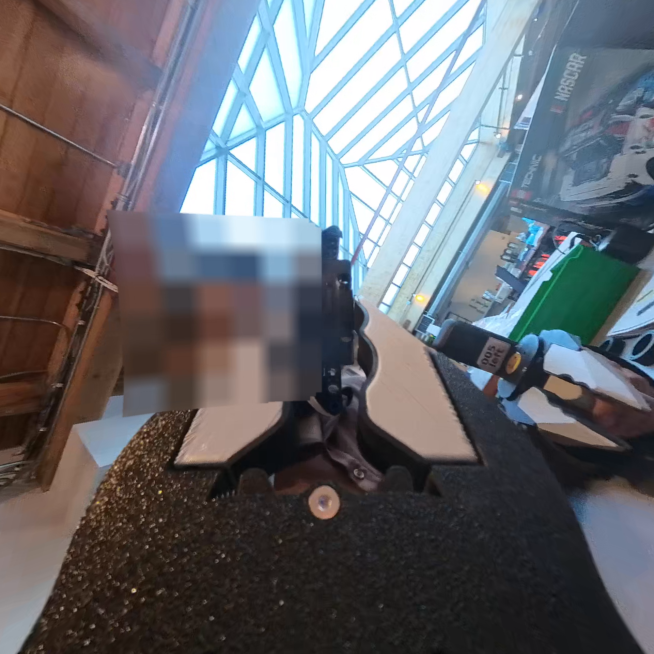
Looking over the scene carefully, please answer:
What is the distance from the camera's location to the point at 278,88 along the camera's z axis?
14.890ft

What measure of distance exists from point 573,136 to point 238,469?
62.9cm

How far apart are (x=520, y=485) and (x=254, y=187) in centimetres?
518.6

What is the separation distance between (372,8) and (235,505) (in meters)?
6.945

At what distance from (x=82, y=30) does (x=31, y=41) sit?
0.899 ft

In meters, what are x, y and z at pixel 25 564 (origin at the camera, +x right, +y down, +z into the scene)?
(-1.792, 1.409, 1.630)

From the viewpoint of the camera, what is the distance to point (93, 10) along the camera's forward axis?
1.638m

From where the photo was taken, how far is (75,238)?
1.841 meters

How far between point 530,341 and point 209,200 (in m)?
4.286

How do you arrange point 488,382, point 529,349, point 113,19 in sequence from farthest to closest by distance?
point 113,19
point 488,382
point 529,349

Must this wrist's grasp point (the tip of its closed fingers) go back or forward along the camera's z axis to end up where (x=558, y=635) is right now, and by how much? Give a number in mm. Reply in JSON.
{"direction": "back", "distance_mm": 115}

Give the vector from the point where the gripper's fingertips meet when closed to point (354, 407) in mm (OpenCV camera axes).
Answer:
(40, 130, 245)

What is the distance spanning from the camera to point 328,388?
127mm

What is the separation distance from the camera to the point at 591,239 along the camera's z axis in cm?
65.8

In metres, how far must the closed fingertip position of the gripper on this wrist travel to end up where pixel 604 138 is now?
0.549

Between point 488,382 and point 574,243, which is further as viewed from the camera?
point 574,243

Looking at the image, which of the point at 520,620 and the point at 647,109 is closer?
the point at 520,620

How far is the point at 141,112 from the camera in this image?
78.23 inches

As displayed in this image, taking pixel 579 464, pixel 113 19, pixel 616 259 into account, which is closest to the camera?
pixel 579 464

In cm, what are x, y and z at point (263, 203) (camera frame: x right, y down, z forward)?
(-109.6, -212.4, 473.2)

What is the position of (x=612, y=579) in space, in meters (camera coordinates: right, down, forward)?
(0.225, 0.199, 0.216)

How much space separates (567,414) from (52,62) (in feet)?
9.320

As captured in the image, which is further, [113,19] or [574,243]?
[113,19]

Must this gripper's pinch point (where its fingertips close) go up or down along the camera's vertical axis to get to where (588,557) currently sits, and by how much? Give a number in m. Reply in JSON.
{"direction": "down", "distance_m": 0.054}

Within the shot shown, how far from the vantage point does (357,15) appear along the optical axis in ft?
14.786

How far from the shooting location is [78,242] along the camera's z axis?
1.862 metres

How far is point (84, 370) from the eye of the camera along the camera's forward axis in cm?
202.5
